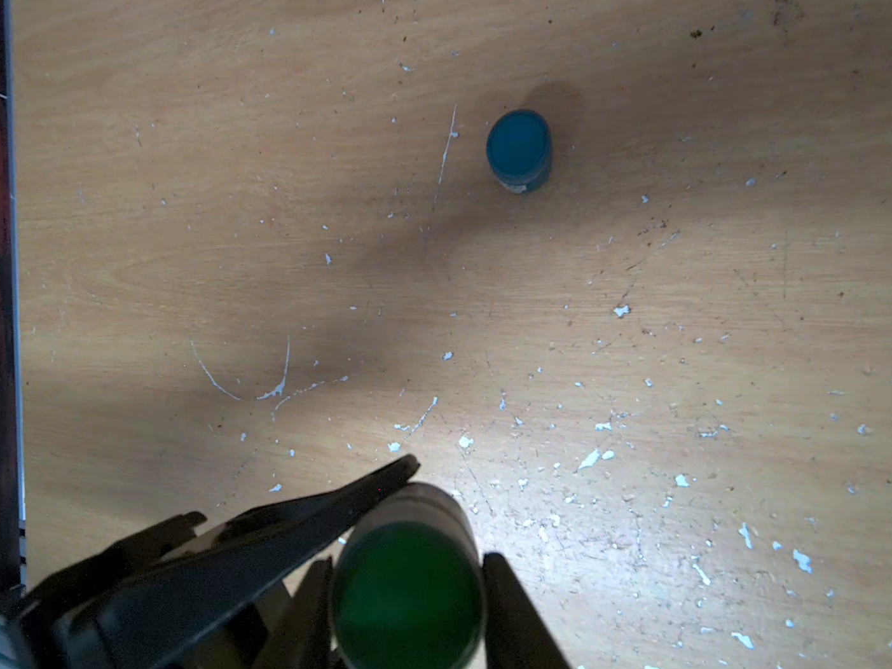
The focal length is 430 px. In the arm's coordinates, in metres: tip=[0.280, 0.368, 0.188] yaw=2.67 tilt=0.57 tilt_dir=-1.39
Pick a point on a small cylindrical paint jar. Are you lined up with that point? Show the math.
Small cylindrical paint jar: at (521, 140)
Where the gripper would land: (397, 580)
Error right in the picture: about 0.012 m
Error up in the picture: about 0.143 m
Picture right, in the arm's axes = (cos(yaw), sin(yaw)) = (cos(2.67), sin(2.67)) = (-0.891, 0.454)
Picture up, in the arm's axes = (-sin(yaw), cos(yaw)) = (-0.454, -0.891)
Move = error right * picture right + error up * picture up = 0.012 * (-0.891, 0.454) + 0.143 * (-0.454, -0.891) = (-0.076, -0.122) m
Goal = tip + move = (0.280, 0.368) + (-0.076, -0.122) = (0.204, 0.246) m
Length of the move = sqrt((-0.076)^2 + (-0.122)^2) = 0.144 m
Lined up (within 0.02 m)? 0.144 >= 0.02, so no
